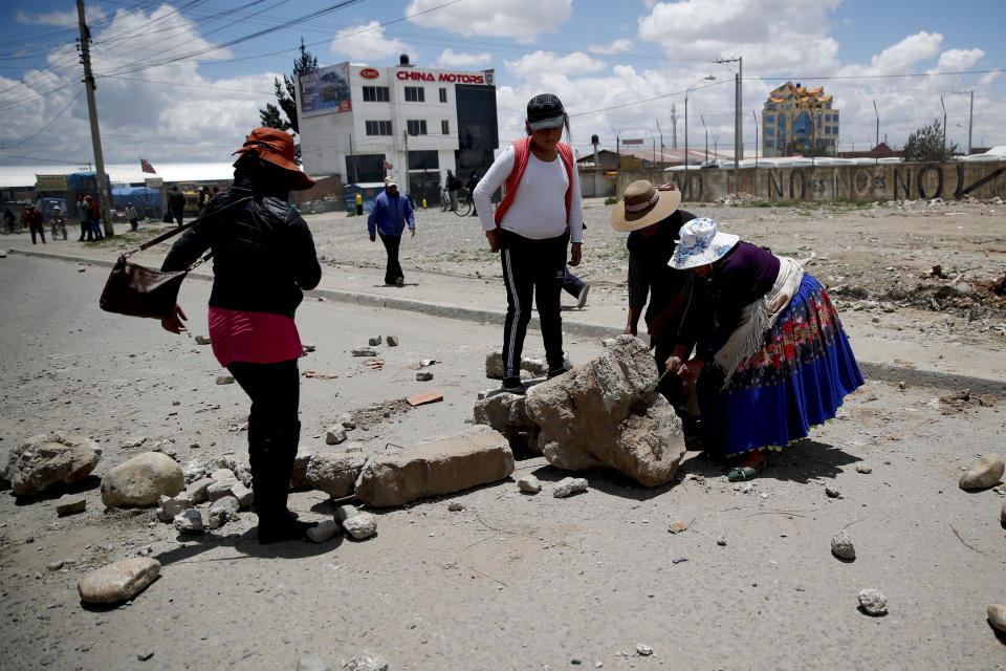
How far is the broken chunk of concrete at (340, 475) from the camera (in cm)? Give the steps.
Endpoints: (305, 473), (360, 473)
Actual size ≈ 27.2 cm
Size in pixels = 360 - 305 = 55 px
Focal length ≈ 720 px
Depth = focal length × actual size / size in pixels = 720 × 27.2 / 55 = 356.1 cm
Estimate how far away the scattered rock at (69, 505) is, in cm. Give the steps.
Endpoints: (56, 508), (87, 501)
Actual size ≈ 16.1 cm
Size in pixels = √((87 - 56)² + (508 - 501)²) = 32 px
Depth = focal length × actual size / size in pixels = 720 × 16.1 / 32 = 362.3 cm
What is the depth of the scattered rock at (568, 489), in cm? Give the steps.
Endpoints: (552, 491), (588, 483)
Actual size ≈ 17.7 cm
Size in pixels = √((588 - 552)² + (491 - 483)²) = 37 px
Depth = focal length × actual size / size in pixels = 720 × 17.7 / 37 = 344.4 cm
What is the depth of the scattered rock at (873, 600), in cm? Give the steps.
Endpoints: (858, 602), (887, 602)
Actual size ≈ 10.0 cm
Size in pixels = 887 - 858 = 29 px
Depth = focal length × actual size / size in pixels = 720 × 10.0 / 29 = 248.3 cm
